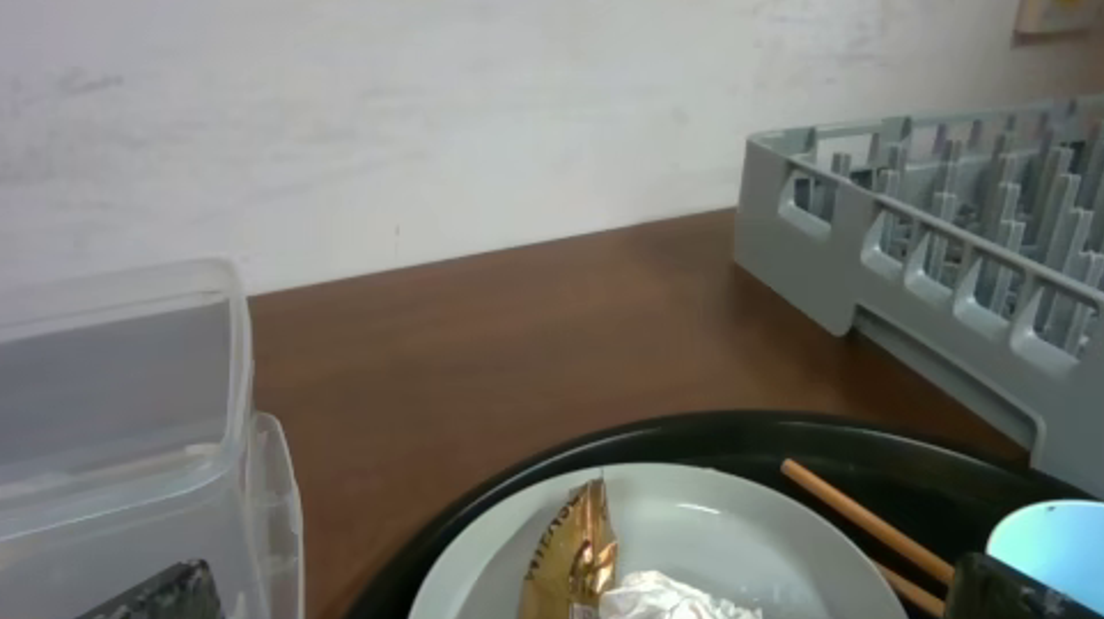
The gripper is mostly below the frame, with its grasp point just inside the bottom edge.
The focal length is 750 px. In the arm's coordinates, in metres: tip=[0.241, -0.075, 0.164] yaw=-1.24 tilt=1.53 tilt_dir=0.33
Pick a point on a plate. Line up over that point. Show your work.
Plate: pixel (749, 526)
Spot straight below the gripper: below the picture
Offset right in the picture ≈ 0.069 m
Offset up in the picture ≈ 0.187 m
Picture right, in the arm's axes = (cos(yaw), sin(yaw)) = (cos(-1.24), sin(-1.24)) = (0.325, -0.946)
Picture up, in the arm's axes = (-sin(yaw), cos(yaw)) = (0.946, 0.325)
Move = offset right * picture right + offset up * picture up = 0.069 * (0.325, -0.946) + 0.187 * (0.946, 0.325) = (0.199, -0.004) m
Target = tip + move = (0.241, -0.075) + (0.199, -0.004) = (0.440, -0.079) m
Length of the move = sqrt(0.199^2 + (-0.004)^2) = 0.199 m
Lined up already (within 0.02 m)? 0.199 >= 0.02, so no
